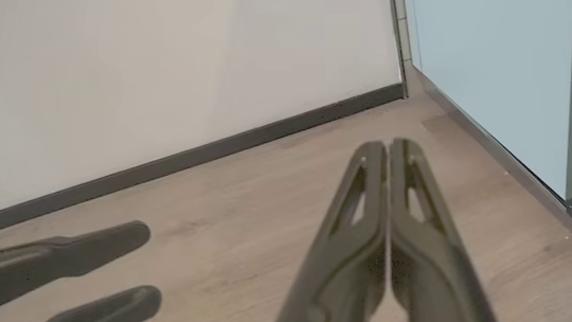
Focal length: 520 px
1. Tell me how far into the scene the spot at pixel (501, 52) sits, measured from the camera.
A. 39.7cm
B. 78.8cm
B
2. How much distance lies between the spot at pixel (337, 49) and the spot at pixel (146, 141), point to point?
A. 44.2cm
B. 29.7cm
A
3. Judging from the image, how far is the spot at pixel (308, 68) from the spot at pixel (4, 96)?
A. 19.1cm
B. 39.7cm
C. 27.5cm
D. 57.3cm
D
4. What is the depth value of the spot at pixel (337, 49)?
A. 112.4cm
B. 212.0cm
A
